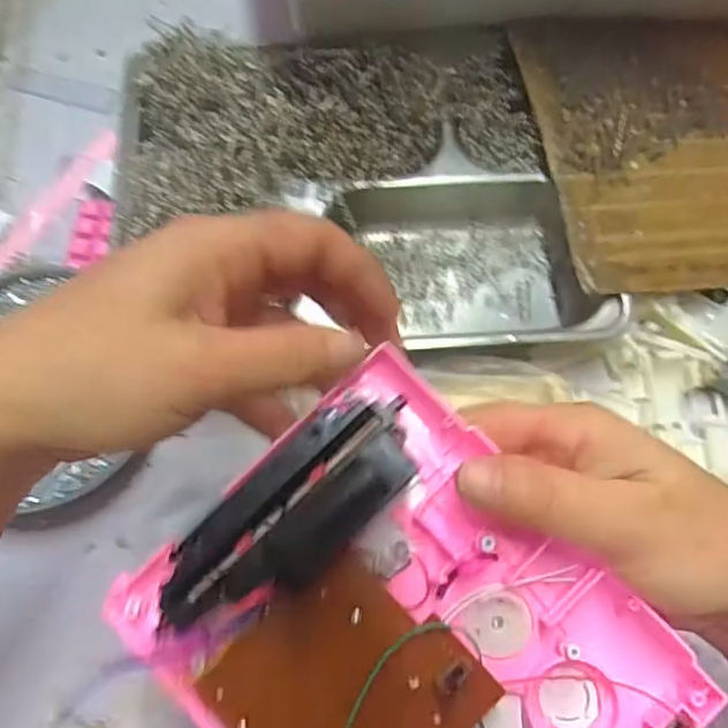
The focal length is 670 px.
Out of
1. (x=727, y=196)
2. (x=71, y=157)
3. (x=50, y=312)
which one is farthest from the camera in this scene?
(x=71, y=157)

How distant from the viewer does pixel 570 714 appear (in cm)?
23.0

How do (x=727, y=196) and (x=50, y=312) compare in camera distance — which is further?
(x=727, y=196)

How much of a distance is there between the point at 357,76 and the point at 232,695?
13.50 inches

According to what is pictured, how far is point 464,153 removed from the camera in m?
0.408

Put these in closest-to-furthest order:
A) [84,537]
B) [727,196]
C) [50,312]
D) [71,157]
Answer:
[50,312] → [84,537] → [727,196] → [71,157]

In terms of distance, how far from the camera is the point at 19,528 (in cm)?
34.9

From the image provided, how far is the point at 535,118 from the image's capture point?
39.7cm

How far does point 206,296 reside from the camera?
20.7 centimetres

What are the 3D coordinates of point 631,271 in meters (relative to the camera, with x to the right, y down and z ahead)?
(0.147, -0.051, 0.368)

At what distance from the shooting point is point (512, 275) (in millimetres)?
408

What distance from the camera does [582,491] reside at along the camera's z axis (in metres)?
0.212

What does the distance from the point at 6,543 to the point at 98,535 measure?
0.153 ft

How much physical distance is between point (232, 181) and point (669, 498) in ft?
0.900

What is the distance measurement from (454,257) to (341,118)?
0.349ft

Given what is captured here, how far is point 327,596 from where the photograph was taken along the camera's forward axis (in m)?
0.226

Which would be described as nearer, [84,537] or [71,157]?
[84,537]

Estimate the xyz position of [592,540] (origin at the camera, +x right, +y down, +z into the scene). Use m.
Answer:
(0.072, 0.056, 0.212)

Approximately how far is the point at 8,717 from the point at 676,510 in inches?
12.65

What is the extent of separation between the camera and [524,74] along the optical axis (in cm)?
40.7

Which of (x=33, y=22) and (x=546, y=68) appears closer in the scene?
(x=546, y=68)

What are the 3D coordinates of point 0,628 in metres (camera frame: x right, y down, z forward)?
(-0.185, 0.134, 0.339)

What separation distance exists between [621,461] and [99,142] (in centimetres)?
38.0
